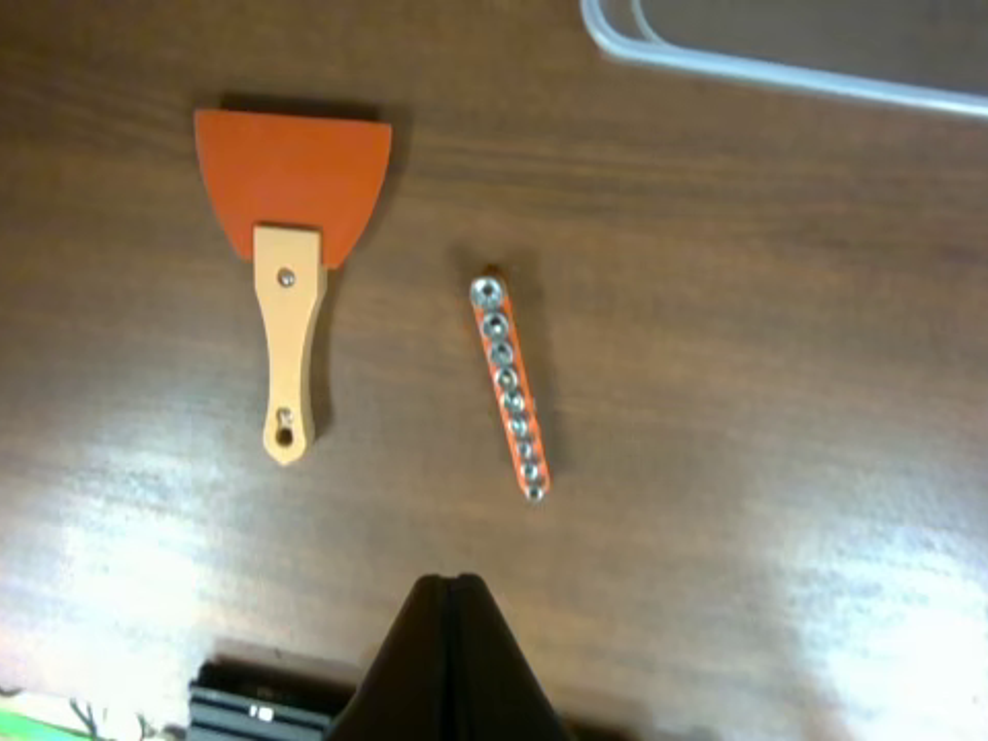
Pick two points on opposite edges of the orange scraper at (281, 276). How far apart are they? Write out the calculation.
Physical span ≈ 17.6 cm
Edge pixels: (268, 452), (294, 116)
Span in the image = √((294 − 268)² + (452 − 116)²) = 337 px
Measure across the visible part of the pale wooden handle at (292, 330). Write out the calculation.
Physical span ≈ 12.2 cm
Edge pixels: (287, 229), (300, 457)
Span in the image = √((300 − 287)² + (457 − 229)²) = 228 px
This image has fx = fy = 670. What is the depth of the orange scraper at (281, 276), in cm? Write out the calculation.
Depth = focal length × physical span / span in the image = 670 × 17.6 / 337 = 35.0 cm
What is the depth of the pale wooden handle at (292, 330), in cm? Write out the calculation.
Depth = focal length × physical span / span in the image = 670 × 12.2 / 228 = 35.9 cm
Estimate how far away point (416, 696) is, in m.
0.062
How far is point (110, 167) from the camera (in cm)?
35.2
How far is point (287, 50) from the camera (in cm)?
32.2
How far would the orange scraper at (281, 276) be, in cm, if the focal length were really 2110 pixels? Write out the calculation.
Depth = focal length × physical span / span in the image = 2110 × 17.6 / 337 = 110.2 cm
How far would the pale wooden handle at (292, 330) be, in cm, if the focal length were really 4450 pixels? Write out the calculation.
Depth = focal length × physical span / span in the image = 4450 × 12.2 / 228 = 238.1 cm
